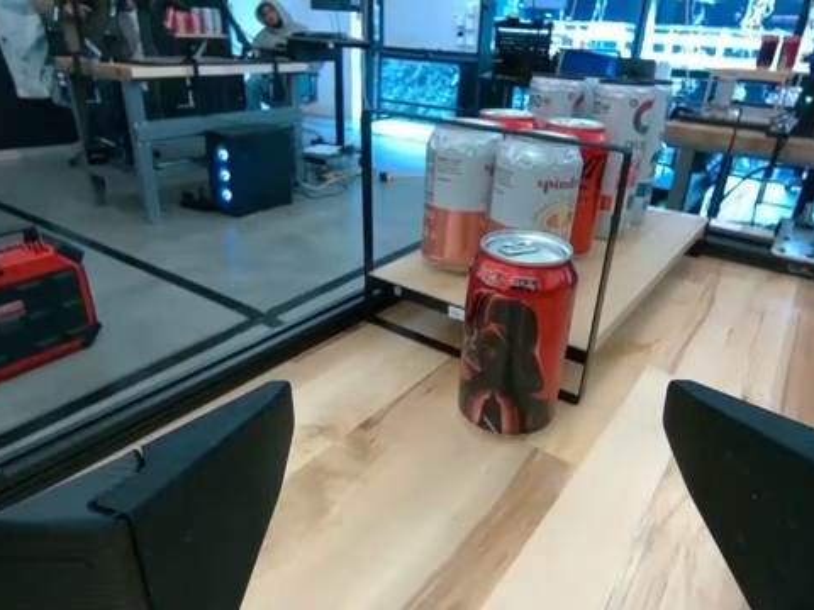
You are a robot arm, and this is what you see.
(1) open gripper how much for the red can at 518,332?
Solution: About 2.5 in
